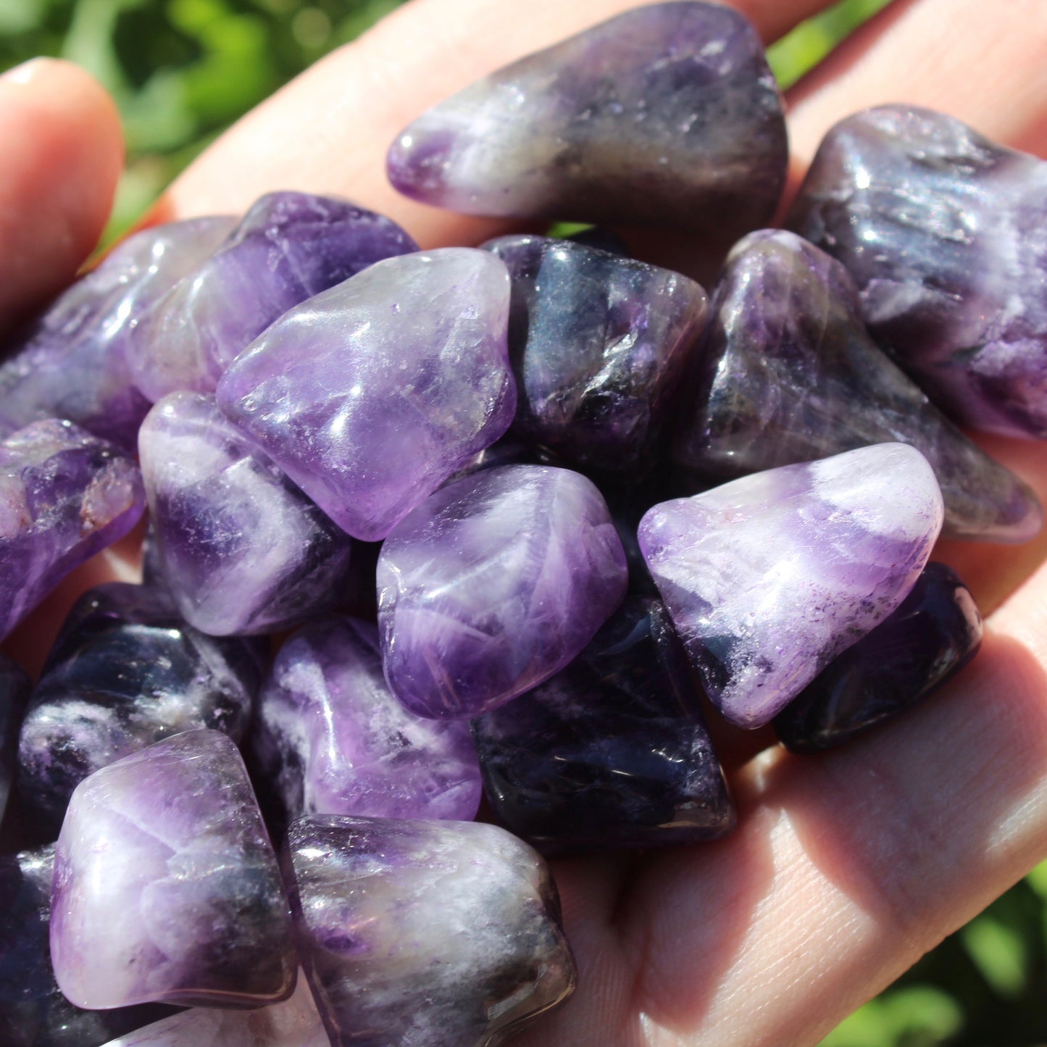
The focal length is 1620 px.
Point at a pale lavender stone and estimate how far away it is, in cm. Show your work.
Pixel: (790, 567)
Endpoints: (684, 643), (931, 471)
Size in the image = sqrt((931 - 684)^2 + (643 - 471)^2) = 301 px
Real size ≈ 2.2 cm
Distance = focal length * real size / size in the image = 1620 * 2.2 / 301 = 11.8 cm
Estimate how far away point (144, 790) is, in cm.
11.7
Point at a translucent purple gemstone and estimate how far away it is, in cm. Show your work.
Pixel: (381, 385)
Endpoints: (279, 465), (507, 285)
Size in the image = sqrt((507 - 279)^2 + (465 - 285)^2) = 290 px
Real size ≈ 2.3 cm
Distance = focal length * real size / size in the image = 1620 * 2.3 / 290 = 12.8 cm
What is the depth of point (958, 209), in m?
0.139
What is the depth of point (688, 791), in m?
0.124
